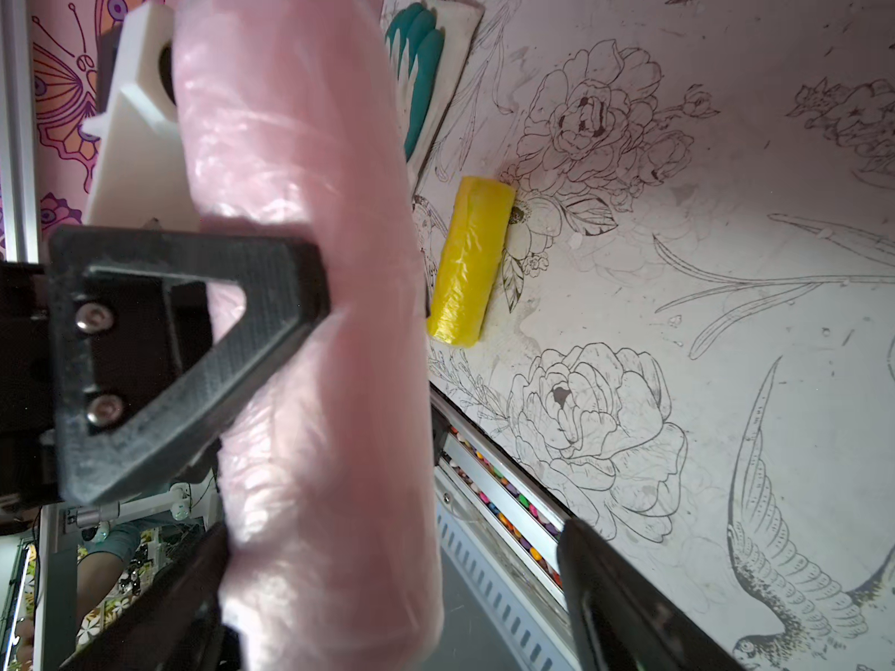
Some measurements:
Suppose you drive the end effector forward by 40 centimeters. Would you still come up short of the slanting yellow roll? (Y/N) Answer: N
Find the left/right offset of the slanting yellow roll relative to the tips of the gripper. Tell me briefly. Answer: Roughly 6.3 centimeters to the right.
